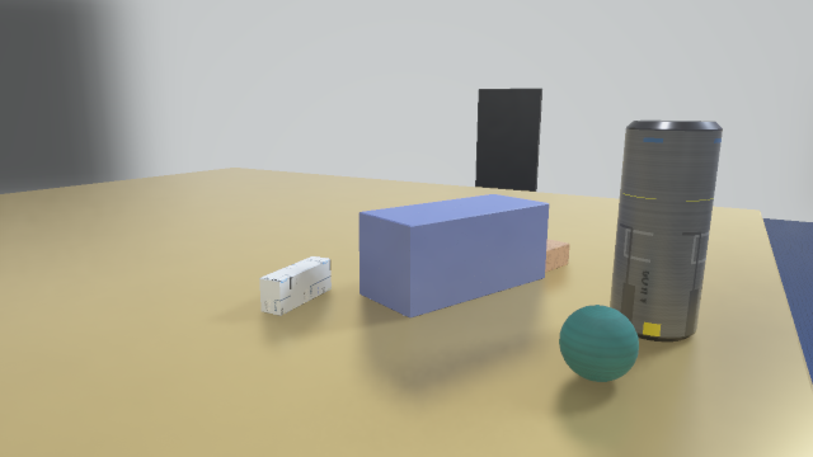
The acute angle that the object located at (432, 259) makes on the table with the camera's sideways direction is 38°.
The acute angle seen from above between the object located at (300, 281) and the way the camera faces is 25°.
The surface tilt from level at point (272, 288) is 90°.
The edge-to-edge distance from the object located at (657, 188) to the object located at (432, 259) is 83 millimeters.
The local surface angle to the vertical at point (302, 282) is 0°.
